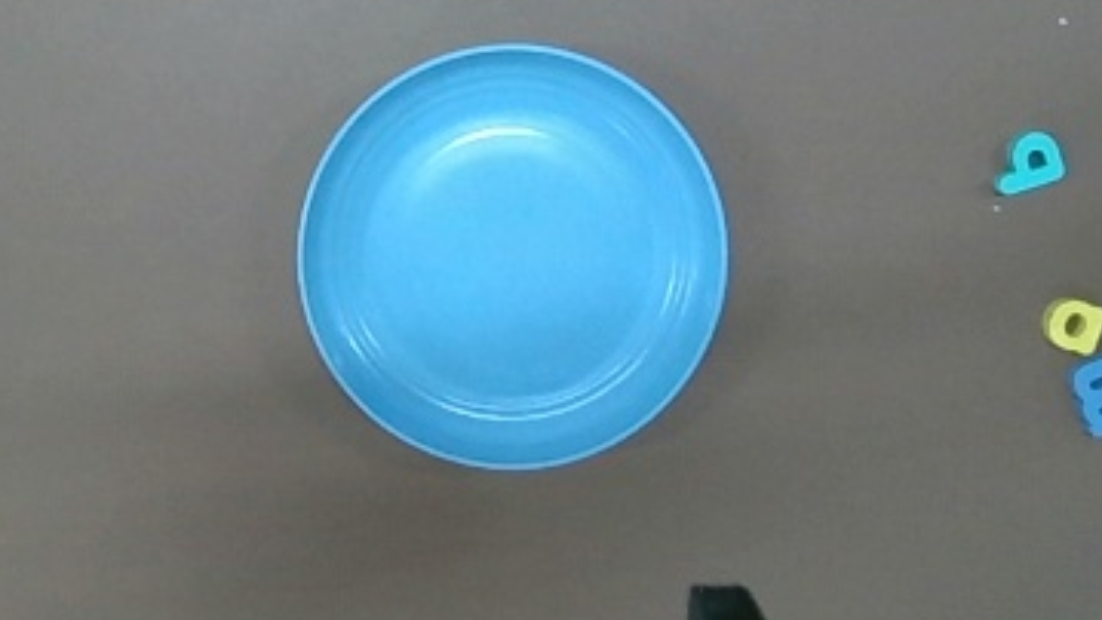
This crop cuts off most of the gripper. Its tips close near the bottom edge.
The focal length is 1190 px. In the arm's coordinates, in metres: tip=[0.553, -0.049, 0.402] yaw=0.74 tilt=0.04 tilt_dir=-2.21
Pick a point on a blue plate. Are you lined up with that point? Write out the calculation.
Blue plate: pixel (514, 259)
Going straight down, the gripper lands at: (425, 214)
Error right in the picture ~ 0.041 m
Error up in the picture ~ -0.021 m
Picture right, in the arm's axes = (cos(yaw), sin(yaw)) = (cos(0.74), sin(0.74)) = (0.738, 0.674)
Picture up, in the arm's axes = (-sin(yaw), cos(yaw)) = (-0.674, 0.738)
Move = error right * picture right + error up * picture up = 0.041 * (0.738, 0.674) + (-0.021) * (-0.674, 0.738) = (0.044, 0.012) m
New position = tip + move = (0.553, -0.049) + (0.044, 0.012) = (0.597, -0.037) m
Distance to move = sqrt(0.044**2 + 0.012**2) = 0.046 m
Lined up (within 0.02 m)? 0.046 >= 0.02, so no
